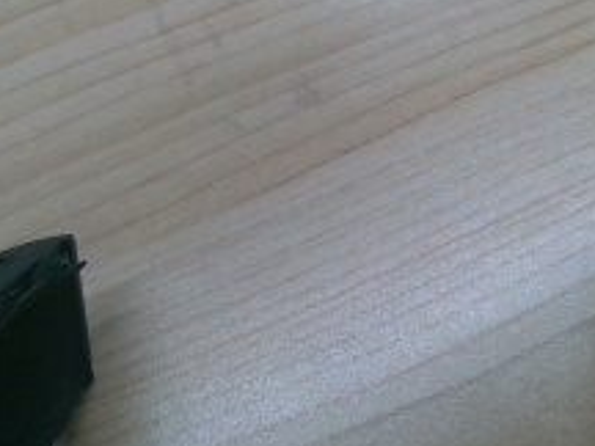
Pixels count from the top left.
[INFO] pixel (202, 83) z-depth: 12.4 cm.
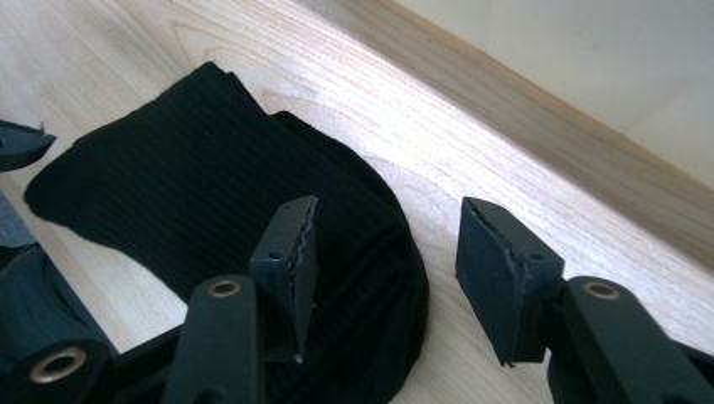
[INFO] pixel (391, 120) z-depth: 15.1 cm.
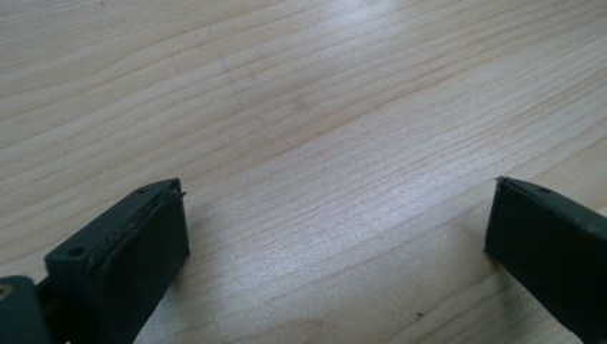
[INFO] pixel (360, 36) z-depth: 13.8 cm.
